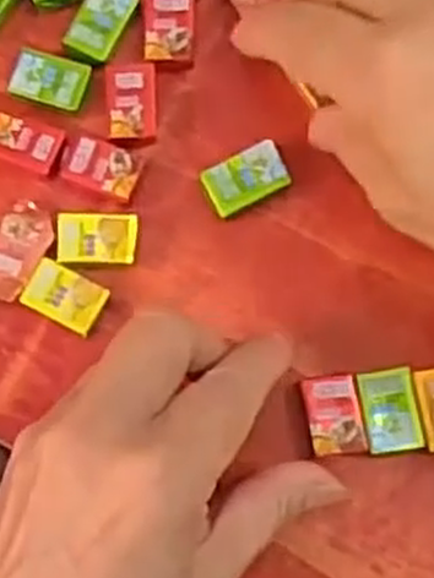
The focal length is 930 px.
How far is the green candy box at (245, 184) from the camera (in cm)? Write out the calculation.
Opposite edges: (207, 199), (283, 160)
Physical size ≈ 2.8 cm
Size in pixels = √((283 − 207)² + (199 − 160)²) = 85 px
Depth = focal length × physical size ÷ size in pixels = 930 × 2.8 ÷ 85 = 30.6 cm
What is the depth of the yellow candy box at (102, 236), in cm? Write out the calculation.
Opposite edges: (56, 239), (138, 239)
Physical size ≈ 2.7 cm
Size in pixels = 138 − 56 = 82 px
Depth = focal length × physical size ÷ size in pixels = 930 × 2.7 ÷ 82 = 30.6 cm
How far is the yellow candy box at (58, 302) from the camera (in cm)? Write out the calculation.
Opposite edges: (29, 278), (100, 317)
Physical size ≈ 2.6 cm
Size in pixels = √((100 − 29)² + (317 − 278)²) = 81 px
Depth = focal length × physical size ÷ size in pixels = 930 × 2.6 ÷ 81 = 29.9 cm
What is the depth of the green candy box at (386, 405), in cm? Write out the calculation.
Opposite edges: (382, 370), (398, 454)
Physical size ≈ 2.7 cm
Size in pixels = √((398 − 382)² + (454 − 370)²) = 86 px
Depth = focal length × physical size ÷ size in pixels = 930 × 2.7 ÷ 86 = 29.2 cm
